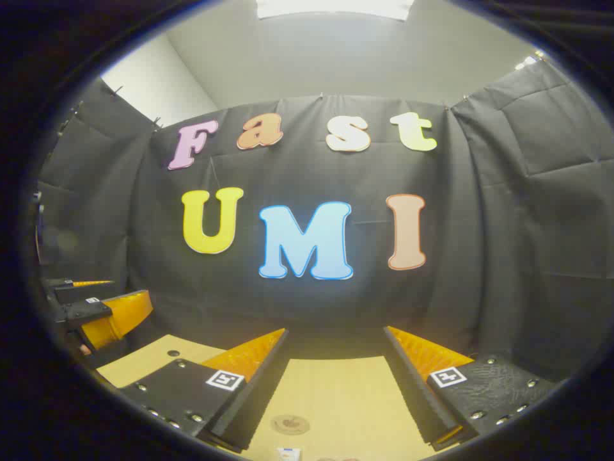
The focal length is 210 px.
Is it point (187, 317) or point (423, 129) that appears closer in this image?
point (423, 129)

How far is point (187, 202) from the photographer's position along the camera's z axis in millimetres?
654

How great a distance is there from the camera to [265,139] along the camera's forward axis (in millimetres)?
613

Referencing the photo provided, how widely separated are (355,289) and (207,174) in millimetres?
639

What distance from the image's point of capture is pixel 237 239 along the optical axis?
61.5 cm

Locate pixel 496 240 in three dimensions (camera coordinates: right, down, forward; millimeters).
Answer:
(603, 16, 473)

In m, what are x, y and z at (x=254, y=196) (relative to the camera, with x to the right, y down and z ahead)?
(-0.159, -0.119, 0.615)

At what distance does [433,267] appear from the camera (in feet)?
1.713

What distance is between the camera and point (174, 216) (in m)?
0.667

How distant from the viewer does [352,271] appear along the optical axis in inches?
21.73

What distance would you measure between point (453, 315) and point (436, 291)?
0.404 feet

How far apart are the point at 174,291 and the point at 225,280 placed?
10.63 inches

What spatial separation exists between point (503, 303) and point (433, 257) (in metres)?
0.333

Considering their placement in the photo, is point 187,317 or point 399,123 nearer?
point 399,123

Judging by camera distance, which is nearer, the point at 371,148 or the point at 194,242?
the point at 371,148

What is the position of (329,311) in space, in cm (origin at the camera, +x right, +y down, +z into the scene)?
(6.2, 25.8, 55.5)

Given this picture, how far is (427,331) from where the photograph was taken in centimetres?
50.7

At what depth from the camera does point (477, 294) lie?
0.473 m

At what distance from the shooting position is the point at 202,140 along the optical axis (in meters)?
0.651

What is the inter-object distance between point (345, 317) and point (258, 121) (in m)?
0.746

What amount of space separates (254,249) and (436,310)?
58.9 cm
